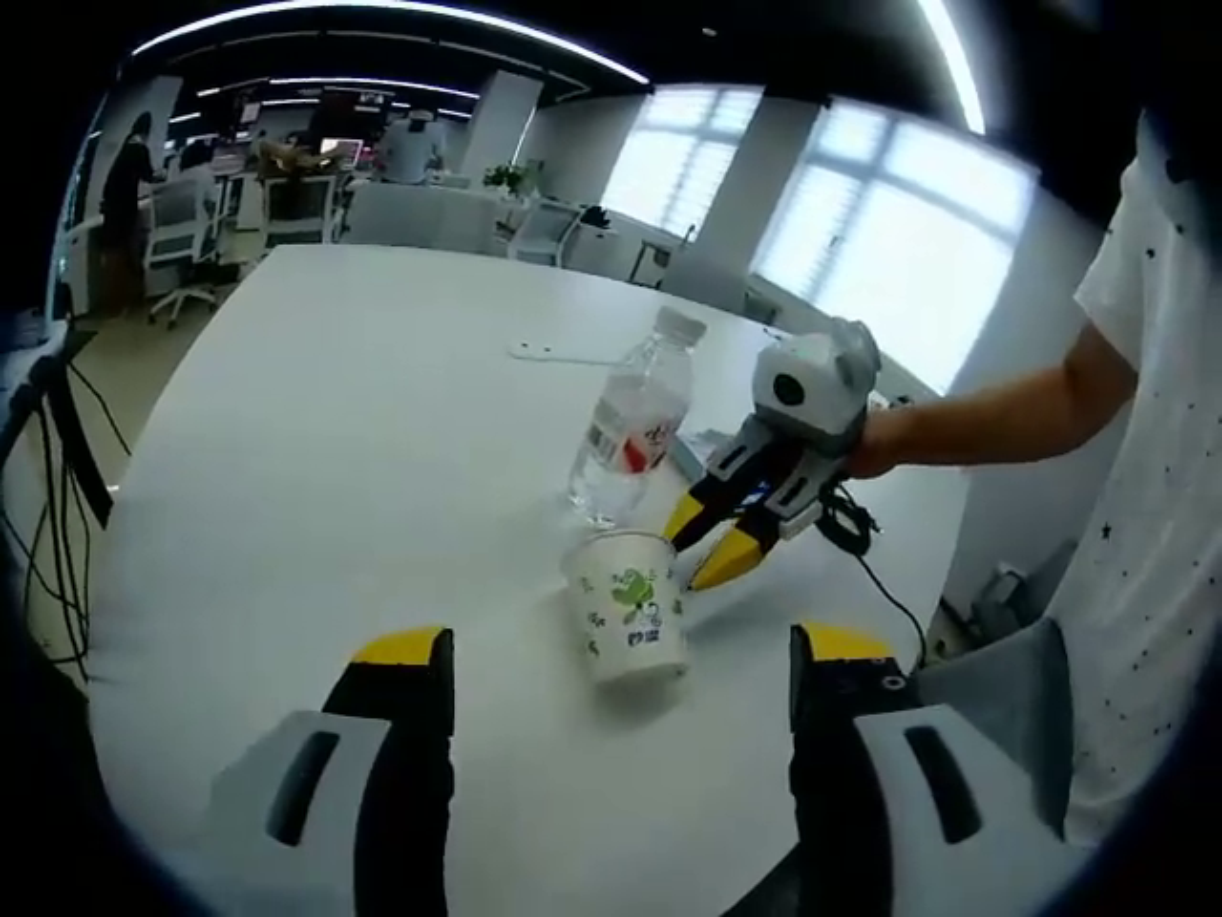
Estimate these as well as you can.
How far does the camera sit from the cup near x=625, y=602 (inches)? 7.9 inches.
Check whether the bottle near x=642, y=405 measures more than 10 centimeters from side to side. No.
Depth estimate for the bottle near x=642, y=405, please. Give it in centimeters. 25.8 centimeters.
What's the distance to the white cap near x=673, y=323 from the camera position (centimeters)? 23.9 centimeters.
